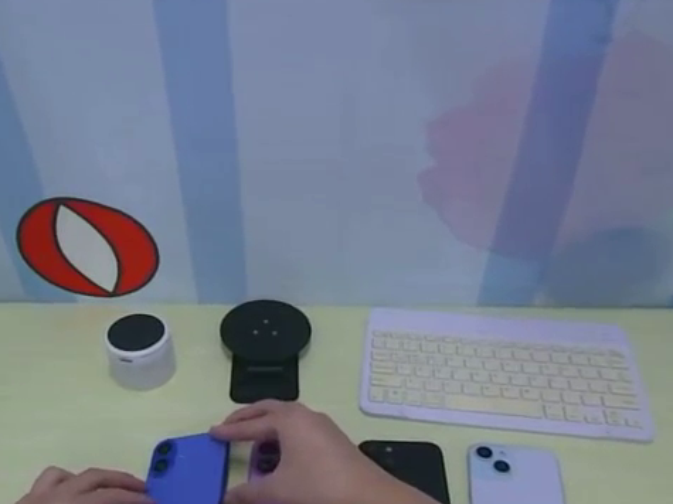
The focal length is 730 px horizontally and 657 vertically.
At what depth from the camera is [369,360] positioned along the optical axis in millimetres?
701

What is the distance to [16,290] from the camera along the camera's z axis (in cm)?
74.1

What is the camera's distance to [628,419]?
66.0 centimetres

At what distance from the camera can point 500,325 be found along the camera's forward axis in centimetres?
75.3

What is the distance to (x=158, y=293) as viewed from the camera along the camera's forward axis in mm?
748

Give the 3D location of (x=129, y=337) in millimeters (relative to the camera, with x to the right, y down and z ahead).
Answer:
(-189, 86, 647)

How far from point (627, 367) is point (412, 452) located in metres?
0.231

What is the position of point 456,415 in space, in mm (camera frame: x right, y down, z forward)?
(102, 158, 651)

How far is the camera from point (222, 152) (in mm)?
641

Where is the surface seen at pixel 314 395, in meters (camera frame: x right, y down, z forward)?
(-0.021, 0.146, 0.666)

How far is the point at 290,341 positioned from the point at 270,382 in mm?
49

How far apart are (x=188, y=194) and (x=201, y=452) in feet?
0.836

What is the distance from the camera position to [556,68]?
0.604 meters

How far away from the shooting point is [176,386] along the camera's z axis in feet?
2.206

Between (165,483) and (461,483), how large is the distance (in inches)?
9.34

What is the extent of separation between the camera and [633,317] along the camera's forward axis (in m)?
0.778
